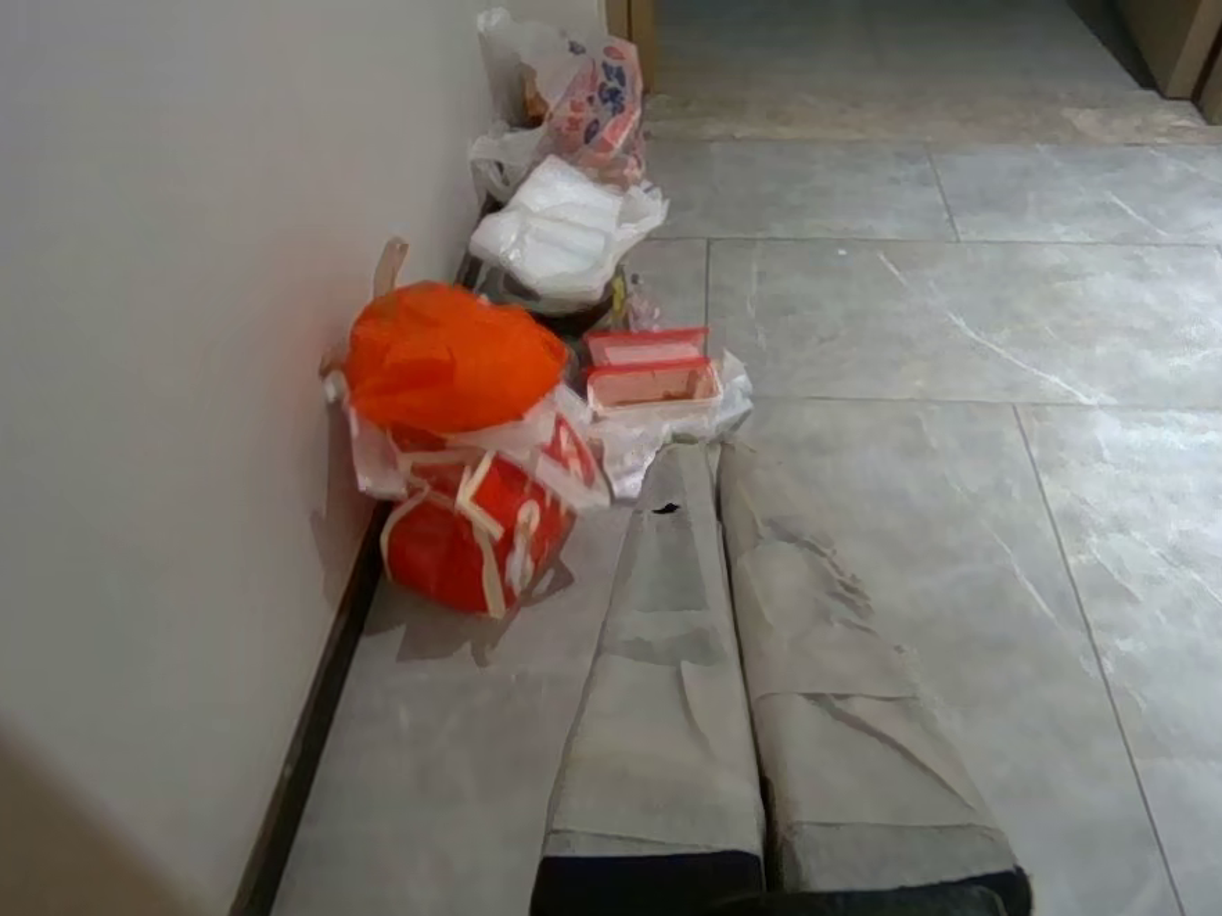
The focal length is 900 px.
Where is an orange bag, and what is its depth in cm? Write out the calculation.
Pixel: (456, 362)
Endpoints: (351, 335), (542, 398)
Span in the image = sqrt((542 - 351)^2 + (398 - 335)^2) = 201 px
True span: about 18.6 cm
Depth = focal length * true span / span in the image = 900 * 18.6 / 201 = 83.3 cm
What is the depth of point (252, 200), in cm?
72.0
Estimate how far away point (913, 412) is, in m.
1.165
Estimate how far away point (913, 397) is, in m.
1.187
